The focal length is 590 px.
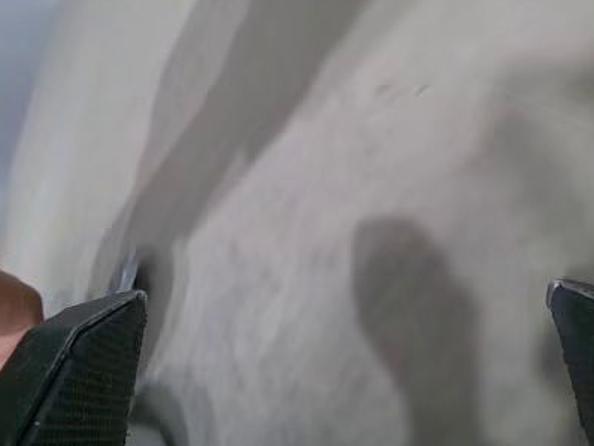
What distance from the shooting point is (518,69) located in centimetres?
13.5

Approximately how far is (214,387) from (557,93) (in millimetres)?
140

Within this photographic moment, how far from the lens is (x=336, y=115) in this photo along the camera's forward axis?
192 mm

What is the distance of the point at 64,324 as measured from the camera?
0.259 ft

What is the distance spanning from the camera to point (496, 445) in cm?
11.0

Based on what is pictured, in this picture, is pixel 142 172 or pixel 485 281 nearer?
pixel 485 281

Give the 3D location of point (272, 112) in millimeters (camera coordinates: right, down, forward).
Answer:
(-9, -43, 232)

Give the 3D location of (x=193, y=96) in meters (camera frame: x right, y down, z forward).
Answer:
(-0.055, -0.067, 0.314)

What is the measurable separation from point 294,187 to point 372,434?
0.299ft

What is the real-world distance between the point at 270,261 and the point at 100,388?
0.390 ft

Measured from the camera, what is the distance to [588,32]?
12.3 centimetres

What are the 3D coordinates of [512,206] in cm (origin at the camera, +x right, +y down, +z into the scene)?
(4.6, -0.3, 12.5)

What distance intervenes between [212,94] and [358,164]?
140mm

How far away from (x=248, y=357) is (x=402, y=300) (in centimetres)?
6.6

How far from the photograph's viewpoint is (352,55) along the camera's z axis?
0.196 m

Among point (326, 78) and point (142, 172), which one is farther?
point (142, 172)

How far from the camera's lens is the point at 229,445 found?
0.180 metres

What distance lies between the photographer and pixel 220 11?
31.8 cm

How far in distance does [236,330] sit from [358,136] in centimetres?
7.7

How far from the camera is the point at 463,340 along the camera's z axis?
124 millimetres

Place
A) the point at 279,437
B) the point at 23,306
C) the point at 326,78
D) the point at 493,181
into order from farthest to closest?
the point at 23,306 → the point at 326,78 → the point at 279,437 → the point at 493,181

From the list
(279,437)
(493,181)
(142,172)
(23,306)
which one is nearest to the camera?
(493,181)
